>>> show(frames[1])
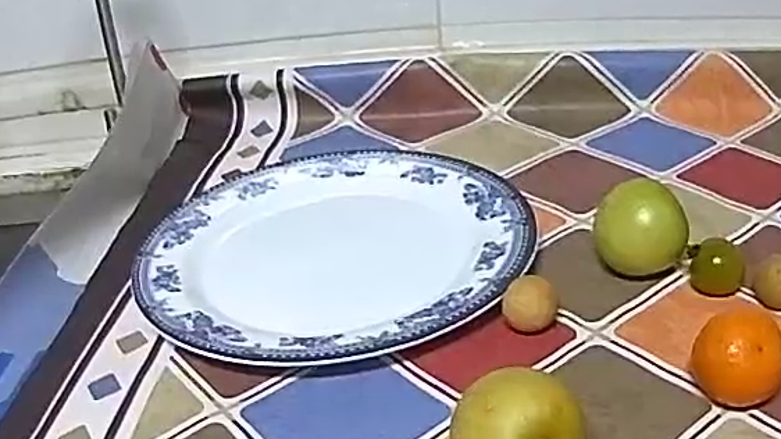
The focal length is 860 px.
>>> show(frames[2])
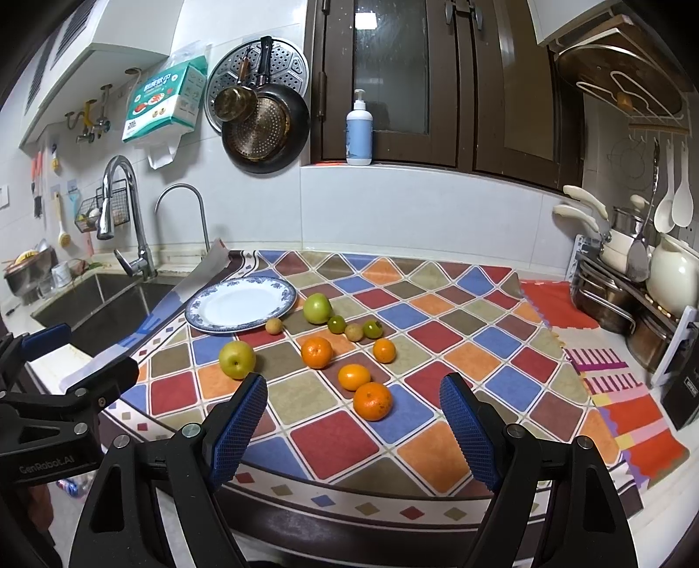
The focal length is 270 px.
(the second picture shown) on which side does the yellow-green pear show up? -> left
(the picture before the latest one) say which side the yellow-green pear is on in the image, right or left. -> right
